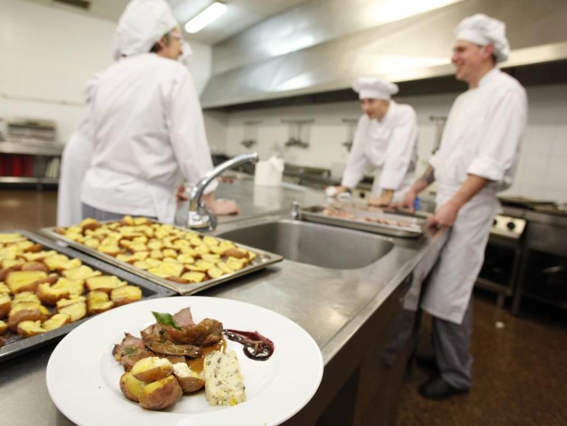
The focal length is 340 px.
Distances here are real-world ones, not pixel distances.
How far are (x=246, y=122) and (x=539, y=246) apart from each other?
18.4 feet

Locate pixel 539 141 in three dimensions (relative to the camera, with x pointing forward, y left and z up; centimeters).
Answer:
(325, -243, 68)

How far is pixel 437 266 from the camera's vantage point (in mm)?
1884

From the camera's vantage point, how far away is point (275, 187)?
309cm

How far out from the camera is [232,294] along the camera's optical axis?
761mm

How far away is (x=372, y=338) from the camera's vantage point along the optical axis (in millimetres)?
803

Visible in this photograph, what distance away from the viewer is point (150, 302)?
1.92 feet

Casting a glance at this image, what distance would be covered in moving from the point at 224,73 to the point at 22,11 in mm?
3560

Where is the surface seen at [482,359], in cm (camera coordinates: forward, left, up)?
(226, -132, -97)

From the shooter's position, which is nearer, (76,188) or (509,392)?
(509,392)

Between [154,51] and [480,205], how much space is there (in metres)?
1.82

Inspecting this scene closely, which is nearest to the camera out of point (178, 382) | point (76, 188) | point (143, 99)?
point (178, 382)

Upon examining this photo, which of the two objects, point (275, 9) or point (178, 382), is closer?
point (178, 382)

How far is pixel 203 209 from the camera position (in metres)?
1.31

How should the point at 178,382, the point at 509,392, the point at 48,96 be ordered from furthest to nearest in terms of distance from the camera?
the point at 48,96 > the point at 509,392 > the point at 178,382

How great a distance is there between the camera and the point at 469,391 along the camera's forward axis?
194cm

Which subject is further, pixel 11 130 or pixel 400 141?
pixel 11 130

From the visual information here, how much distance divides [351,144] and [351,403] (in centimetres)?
430

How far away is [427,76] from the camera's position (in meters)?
3.08

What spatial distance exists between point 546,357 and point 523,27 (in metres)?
2.45

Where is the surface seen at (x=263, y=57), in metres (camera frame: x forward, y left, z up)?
(5.86, 0.34, 2.69)

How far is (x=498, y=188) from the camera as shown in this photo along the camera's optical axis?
179 centimetres

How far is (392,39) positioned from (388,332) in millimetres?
3532
